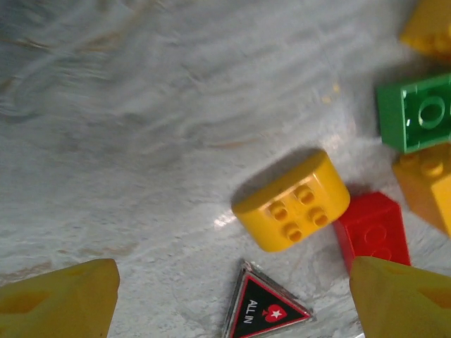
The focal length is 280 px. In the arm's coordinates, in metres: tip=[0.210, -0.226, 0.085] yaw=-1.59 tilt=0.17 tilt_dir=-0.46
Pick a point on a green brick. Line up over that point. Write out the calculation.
Green brick: pixel (414, 107)
Going straight down, the gripper lands at: (223, 194)
Gap right in the image ≈ 0.093 m
Gap up in the image ≈ 0.050 m
Image right, in the arm's axes = (cos(yaw), sin(yaw)) = (cos(-1.59), sin(-1.59)) = (-0.019, -1.000)
Image up, in the arm's axes = (-sin(yaw), cos(yaw)) = (1.000, -0.019)
Move = gap right × image right + gap up × image up = 0.093 × (-0.019, -1.000) + 0.050 × (1.000, -0.019) = (0.048, -0.094) m
New position = tip + move = (0.210, -0.226) + (0.048, -0.094) = (0.258, -0.320) m
Distance to move = √(0.048² + (-0.094)²) = 0.106 m
Lined up to begin with (within 0.02 m)? 0.106 ≥ 0.02, so no
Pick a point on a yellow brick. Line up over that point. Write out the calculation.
Yellow brick: pixel (309, 197)
Going straight down, the gripper lands at: (223, 194)
Gap right in the image ≈ 0.044 m
Gap up in the image ≈ 0.005 m
Image right, in the arm's axes = (cos(yaw), sin(yaw)) = (cos(-1.59), sin(-1.59)) = (-0.019, -1.000)
Image up, in the arm's axes = (-sin(yaw), cos(yaw)) = (1.000, -0.019)
Move = gap right × image right + gap up × image up = 0.044 × (-0.019, -1.000) + 0.005 × (1.000, -0.019) = (0.004, -0.044) m
New position = tip + move = (0.210, -0.226) + (0.004, -0.044) = (0.214, -0.270) m
Distance to move = √(0.004² + (-0.044)²) = 0.044 m
Lined up to begin with (within 0.02 m)? 0.044 ≥ 0.02, so no
